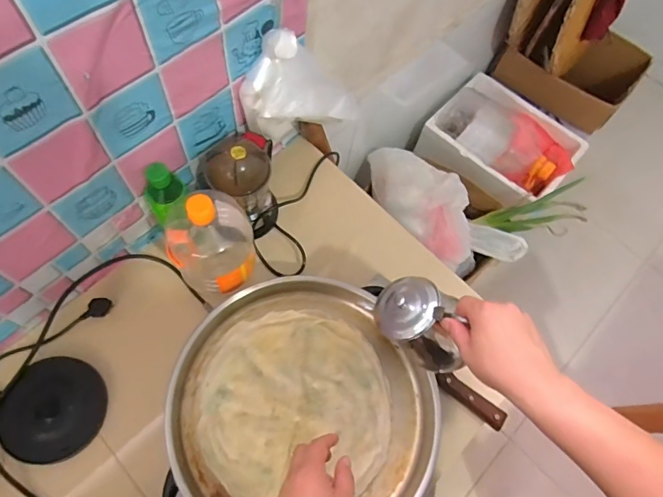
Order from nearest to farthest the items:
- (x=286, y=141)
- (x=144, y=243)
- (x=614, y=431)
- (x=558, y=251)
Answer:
(x=614, y=431)
(x=144, y=243)
(x=286, y=141)
(x=558, y=251)

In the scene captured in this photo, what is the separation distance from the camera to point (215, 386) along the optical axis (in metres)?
0.638

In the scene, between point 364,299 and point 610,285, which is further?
point 610,285

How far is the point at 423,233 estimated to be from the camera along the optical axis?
1185mm

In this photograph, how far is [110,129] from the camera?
54.3 cm

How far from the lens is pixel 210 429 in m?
0.613

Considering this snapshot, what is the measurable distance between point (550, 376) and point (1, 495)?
722 millimetres

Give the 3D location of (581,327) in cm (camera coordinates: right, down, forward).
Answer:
(89.3, 28.4, 167.7)

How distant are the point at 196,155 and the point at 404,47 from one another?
1.841 ft

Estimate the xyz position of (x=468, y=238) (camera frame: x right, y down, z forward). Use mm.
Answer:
(353, -24, 1195)

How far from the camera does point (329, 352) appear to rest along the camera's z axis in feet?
2.221

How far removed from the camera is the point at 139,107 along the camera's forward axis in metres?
0.555

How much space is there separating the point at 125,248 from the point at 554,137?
4.305 feet

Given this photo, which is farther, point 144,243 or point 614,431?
point 144,243

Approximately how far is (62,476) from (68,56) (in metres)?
0.570

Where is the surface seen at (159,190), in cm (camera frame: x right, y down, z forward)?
(-24.5, -8.3, 63.4)

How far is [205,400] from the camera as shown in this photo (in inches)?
24.83

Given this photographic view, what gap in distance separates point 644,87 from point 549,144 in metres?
1.198

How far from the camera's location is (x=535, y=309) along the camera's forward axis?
5.670 feet

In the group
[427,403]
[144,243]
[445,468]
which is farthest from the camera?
[445,468]

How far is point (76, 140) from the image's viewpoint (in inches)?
20.35

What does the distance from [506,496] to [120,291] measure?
3.746ft

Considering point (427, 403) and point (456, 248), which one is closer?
point (427, 403)
